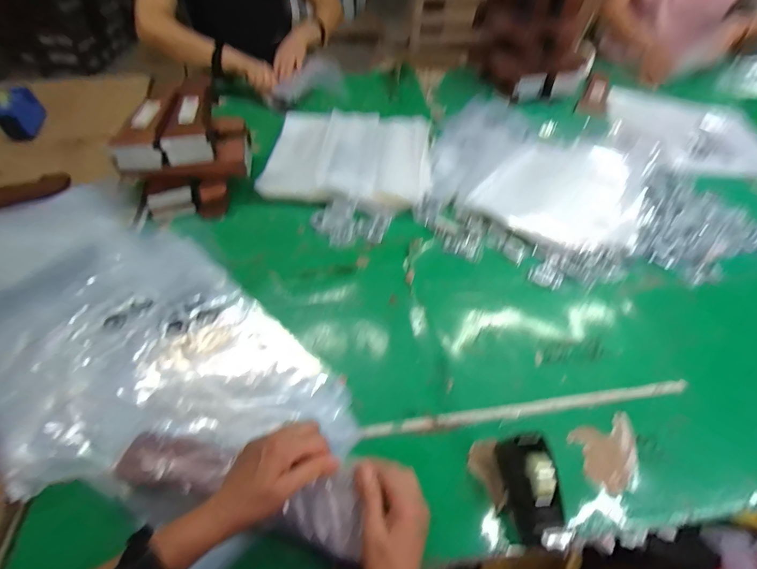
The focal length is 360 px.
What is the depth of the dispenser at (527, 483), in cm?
43.1
